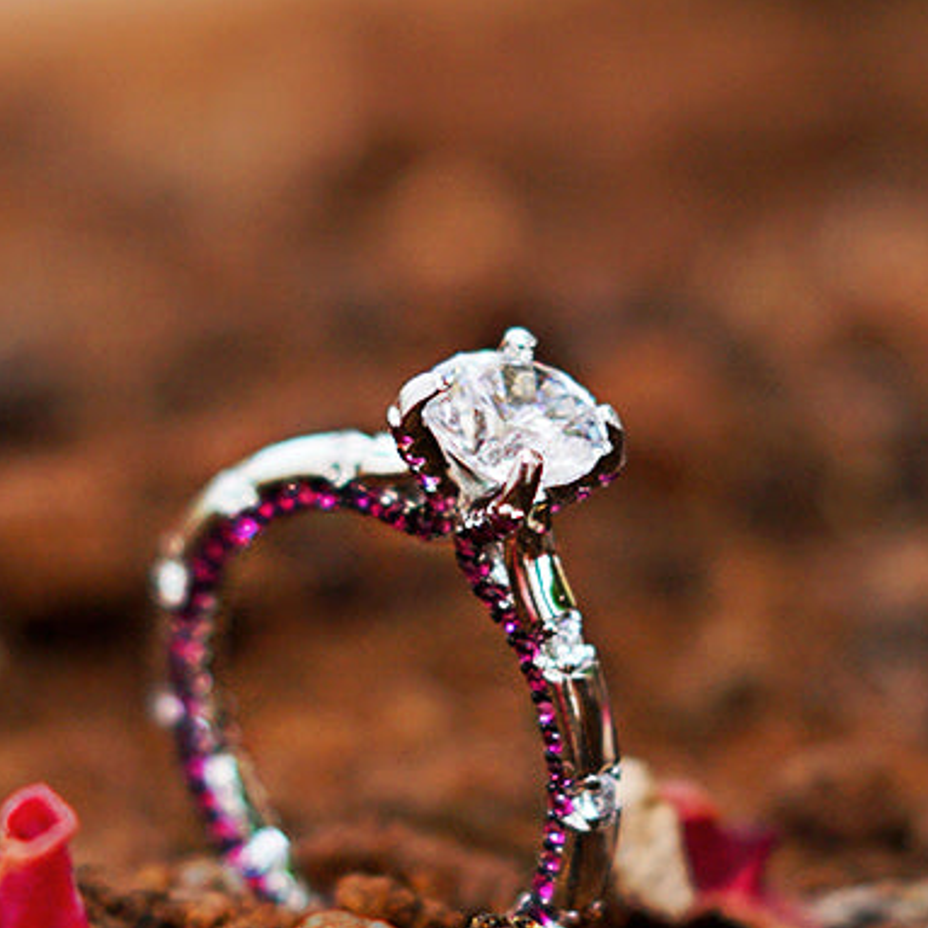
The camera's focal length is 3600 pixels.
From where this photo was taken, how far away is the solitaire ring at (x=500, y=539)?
The solitaire ring at (x=500, y=539) sits 13.5 centimeters from the camera.
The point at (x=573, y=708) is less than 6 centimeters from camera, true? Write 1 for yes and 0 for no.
0
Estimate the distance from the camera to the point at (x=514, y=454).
The camera depth at the point at (x=514, y=454) is 13.3 centimeters.
